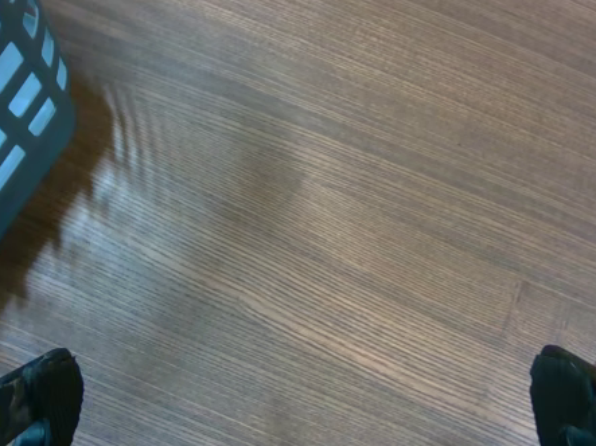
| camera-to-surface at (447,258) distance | 29 cm |
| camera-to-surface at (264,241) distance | 29 cm |
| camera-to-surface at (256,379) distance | 26 cm |
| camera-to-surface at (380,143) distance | 31 cm |
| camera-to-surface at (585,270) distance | 30 cm |
